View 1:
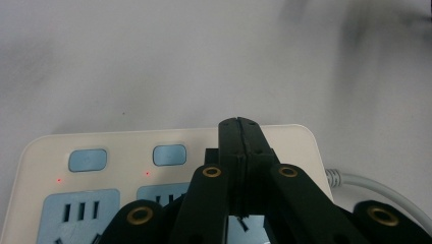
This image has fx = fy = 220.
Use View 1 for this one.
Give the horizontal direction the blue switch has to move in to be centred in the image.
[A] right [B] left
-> [A] right
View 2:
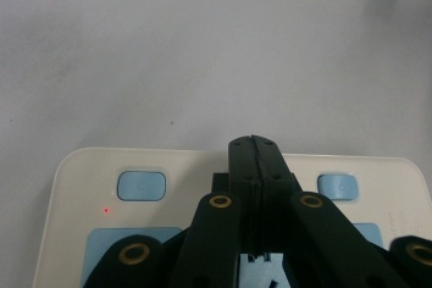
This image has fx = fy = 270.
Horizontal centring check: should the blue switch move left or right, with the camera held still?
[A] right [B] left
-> [B] left
